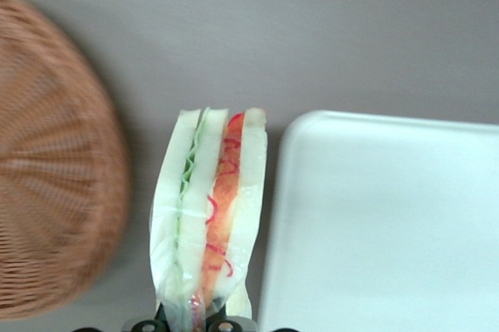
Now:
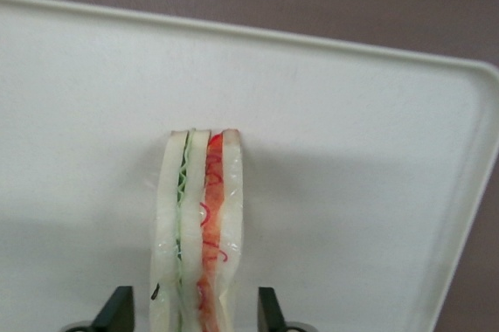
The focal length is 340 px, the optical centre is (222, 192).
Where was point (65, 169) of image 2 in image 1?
[362, 223]
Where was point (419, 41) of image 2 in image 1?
out of view
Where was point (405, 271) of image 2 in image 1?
out of view
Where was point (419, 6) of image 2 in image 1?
out of view
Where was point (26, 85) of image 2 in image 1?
[347, 167]
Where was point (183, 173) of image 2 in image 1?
moved
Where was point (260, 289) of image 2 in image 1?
on the gripper
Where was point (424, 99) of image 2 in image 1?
out of view
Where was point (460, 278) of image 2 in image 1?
out of view
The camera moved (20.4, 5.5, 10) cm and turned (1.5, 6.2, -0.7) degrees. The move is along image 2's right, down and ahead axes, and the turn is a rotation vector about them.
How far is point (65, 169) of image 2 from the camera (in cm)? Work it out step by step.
Match in image 1: (362, 223)
Lens distortion: small
Corrected for the turn = (362, 223) rotated by (-1.5, -6.2, 0.7) degrees = (321, 232)
Parallax in x = 321 - 65 = 256 px
Pixels from centre = 321 - 222 = 99 px
Depth = (focal length * move right - pixels from centre * move ahead) / parallax = (340 * 20.4 - 99 * 10) / 256 = (6936 - 990) / 256 = 5946 / 256 = 23.2 cm
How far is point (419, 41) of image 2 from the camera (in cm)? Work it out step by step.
Match in image 1: out of view, so can't triangulate
Estimated depth ≈ 21.8 cm
